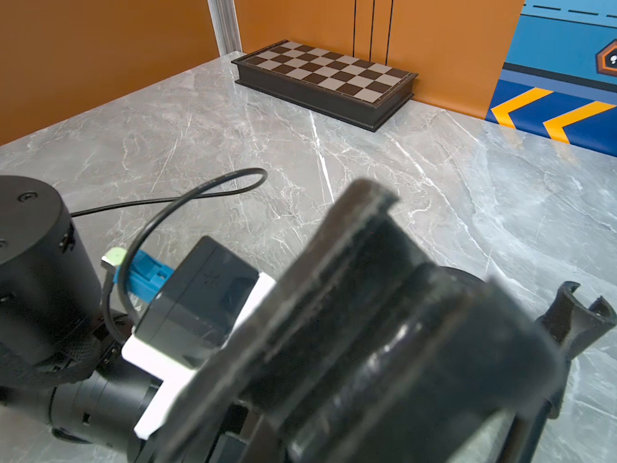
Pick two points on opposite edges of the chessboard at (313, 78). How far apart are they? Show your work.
True span: about 32.1 cm
Opposite edges: (239, 57), (402, 104)
Span in the image = sqrt((402 - 239)^2 + (104 - 57)^2) = 170 px
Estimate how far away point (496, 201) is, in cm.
37.9
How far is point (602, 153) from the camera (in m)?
0.49
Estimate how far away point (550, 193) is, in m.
0.39
